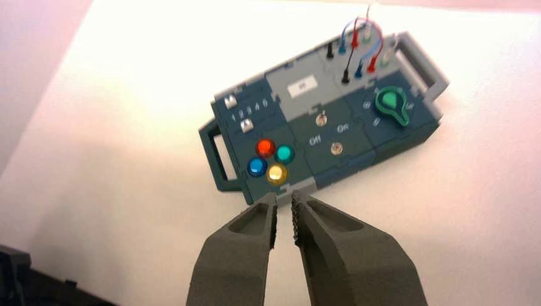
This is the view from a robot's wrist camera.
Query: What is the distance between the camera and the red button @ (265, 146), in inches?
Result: 16.8 inches
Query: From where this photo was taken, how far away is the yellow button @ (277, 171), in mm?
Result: 411 millimetres
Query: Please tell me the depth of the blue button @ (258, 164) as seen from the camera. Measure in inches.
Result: 16.6 inches
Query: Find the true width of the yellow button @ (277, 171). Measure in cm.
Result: 3.1 centimetres
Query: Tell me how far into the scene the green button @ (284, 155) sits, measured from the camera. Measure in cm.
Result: 41.7 centimetres
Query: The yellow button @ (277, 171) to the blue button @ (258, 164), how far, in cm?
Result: 3.3 centimetres
